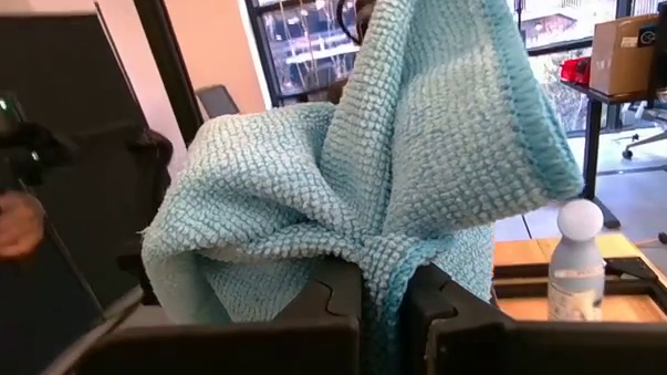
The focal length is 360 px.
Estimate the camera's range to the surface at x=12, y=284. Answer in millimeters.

Around 1782 millimeters.

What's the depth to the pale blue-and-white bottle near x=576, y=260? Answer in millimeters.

Around 415 millimeters.

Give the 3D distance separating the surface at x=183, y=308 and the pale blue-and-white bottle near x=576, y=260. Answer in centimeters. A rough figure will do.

Around 46 centimeters.

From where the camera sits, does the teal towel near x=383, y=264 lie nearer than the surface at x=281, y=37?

Yes.

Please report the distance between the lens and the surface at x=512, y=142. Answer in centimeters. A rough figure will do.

Around 8 centimeters.

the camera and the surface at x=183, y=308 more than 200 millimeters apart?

No.

